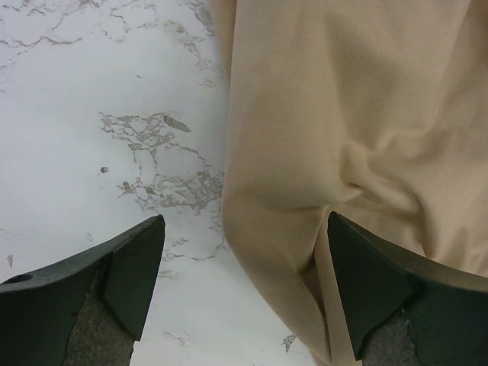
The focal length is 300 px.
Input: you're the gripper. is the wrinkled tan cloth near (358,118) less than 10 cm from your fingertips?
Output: yes
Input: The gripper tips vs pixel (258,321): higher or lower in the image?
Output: higher
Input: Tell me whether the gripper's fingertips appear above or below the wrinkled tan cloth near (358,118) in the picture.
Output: below
